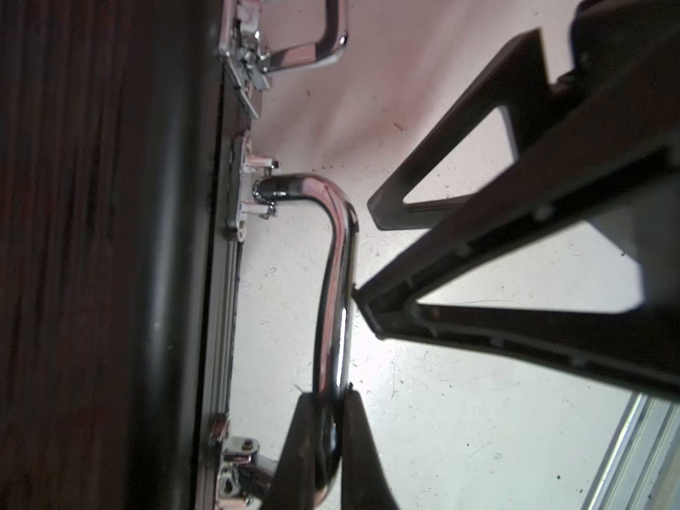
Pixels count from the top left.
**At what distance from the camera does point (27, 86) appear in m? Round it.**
The distance between the lens and point (27, 86) is 0.06 meters.

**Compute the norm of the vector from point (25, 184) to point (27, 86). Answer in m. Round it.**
Taking depth into account, point (25, 184) and point (27, 86) are 0.02 meters apart.

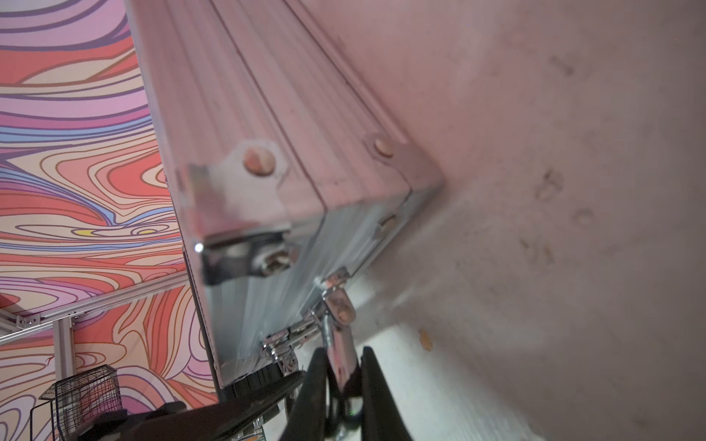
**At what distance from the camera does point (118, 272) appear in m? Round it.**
The distance between the lens and point (118, 272) is 0.68 meters.

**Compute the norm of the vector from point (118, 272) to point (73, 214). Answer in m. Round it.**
Taking depth into account, point (118, 272) and point (73, 214) are 0.27 meters apart.

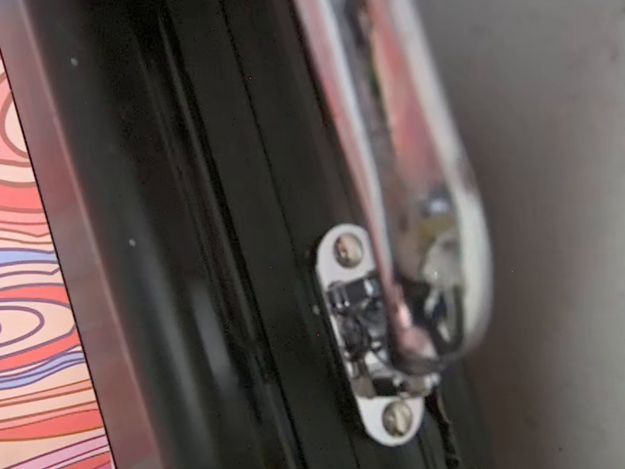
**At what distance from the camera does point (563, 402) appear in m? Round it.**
The distance between the lens and point (563, 402) is 0.12 meters.

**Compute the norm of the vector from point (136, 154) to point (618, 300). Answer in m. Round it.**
Taking depth into account, point (136, 154) and point (618, 300) are 0.10 meters apart.

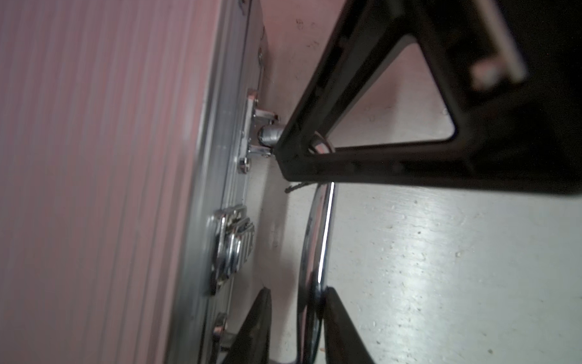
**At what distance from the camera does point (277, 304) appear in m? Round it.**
The distance between the lens and point (277, 304) is 0.12 meters.

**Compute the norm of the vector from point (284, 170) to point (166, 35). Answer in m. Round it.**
Taking depth into account, point (284, 170) and point (166, 35) are 0.06 meters apart.

